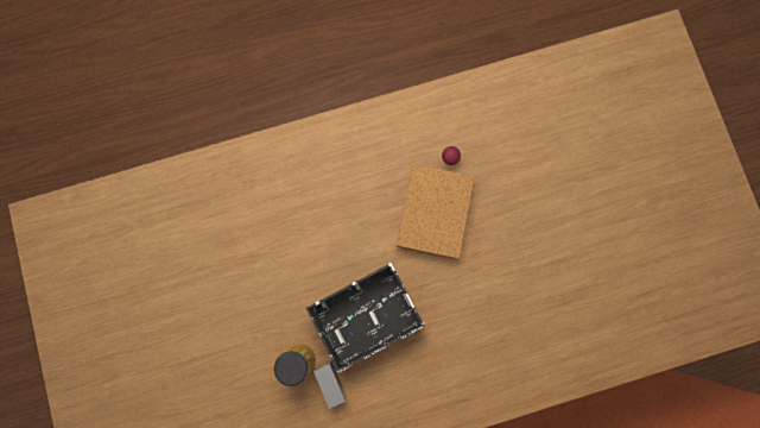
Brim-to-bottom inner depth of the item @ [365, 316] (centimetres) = 7.6
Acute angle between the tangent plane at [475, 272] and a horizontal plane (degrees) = 0
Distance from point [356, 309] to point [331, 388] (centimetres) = 16.8
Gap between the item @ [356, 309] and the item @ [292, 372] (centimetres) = 3.8
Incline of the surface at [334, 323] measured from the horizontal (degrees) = 0
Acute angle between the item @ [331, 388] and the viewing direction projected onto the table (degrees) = 22
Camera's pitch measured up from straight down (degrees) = 8
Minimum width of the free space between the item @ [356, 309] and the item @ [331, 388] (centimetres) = 1.2
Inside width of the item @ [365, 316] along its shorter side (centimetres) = 13.5
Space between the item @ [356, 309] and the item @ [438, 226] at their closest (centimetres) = 3.9
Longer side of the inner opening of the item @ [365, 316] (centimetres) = 18.7
